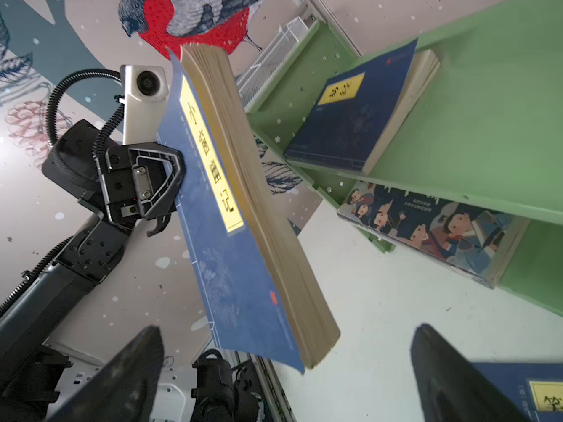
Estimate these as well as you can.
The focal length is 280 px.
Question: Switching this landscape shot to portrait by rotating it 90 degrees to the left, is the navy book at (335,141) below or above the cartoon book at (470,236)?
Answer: below

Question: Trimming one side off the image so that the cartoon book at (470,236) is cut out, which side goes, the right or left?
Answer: right

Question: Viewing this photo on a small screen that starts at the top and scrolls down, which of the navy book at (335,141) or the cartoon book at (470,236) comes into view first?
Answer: the navy book

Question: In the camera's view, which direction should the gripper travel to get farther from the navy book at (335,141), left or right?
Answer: left

